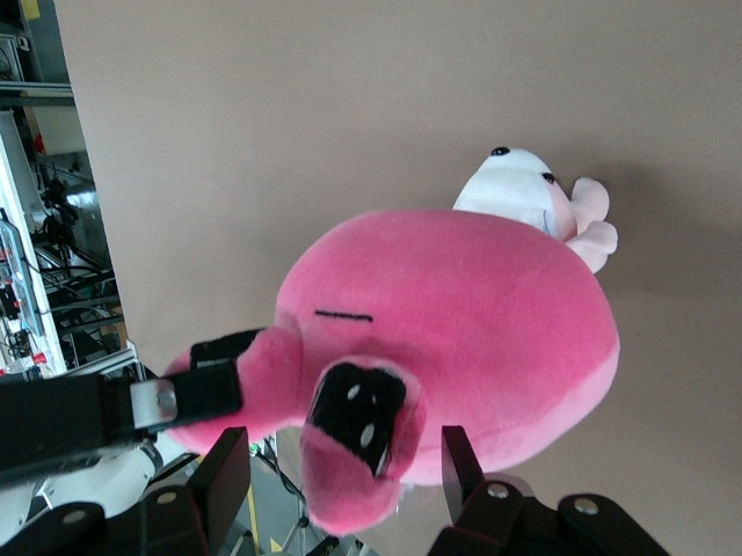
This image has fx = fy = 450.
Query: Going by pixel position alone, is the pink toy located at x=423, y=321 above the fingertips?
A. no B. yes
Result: B
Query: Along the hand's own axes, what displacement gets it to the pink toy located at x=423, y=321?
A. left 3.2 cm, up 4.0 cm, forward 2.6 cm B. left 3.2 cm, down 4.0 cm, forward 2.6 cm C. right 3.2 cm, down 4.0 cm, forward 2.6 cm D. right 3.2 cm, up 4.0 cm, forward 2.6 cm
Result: D
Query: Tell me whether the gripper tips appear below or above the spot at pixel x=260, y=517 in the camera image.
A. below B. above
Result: B
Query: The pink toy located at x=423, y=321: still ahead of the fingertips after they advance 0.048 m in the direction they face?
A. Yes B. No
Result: B
